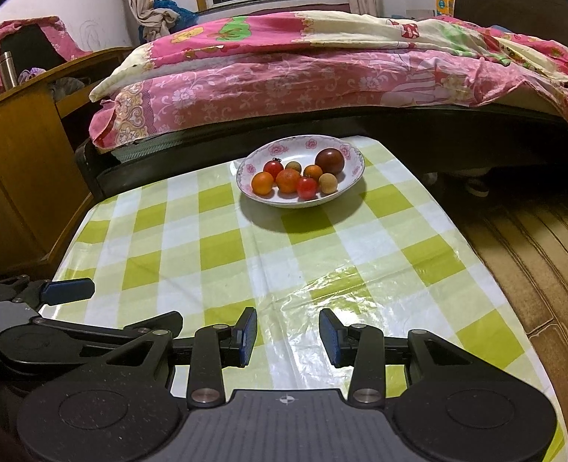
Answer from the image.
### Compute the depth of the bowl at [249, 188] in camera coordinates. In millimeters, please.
382 mm

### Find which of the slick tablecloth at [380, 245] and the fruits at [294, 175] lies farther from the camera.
the fruits

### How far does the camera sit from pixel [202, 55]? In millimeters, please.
408 mm

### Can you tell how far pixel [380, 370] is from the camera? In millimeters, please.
64 mm

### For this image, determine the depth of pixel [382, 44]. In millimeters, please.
414 mm

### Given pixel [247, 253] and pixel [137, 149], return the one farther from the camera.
pixel [137, 149]

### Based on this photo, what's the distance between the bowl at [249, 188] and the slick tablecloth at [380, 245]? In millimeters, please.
194 mm

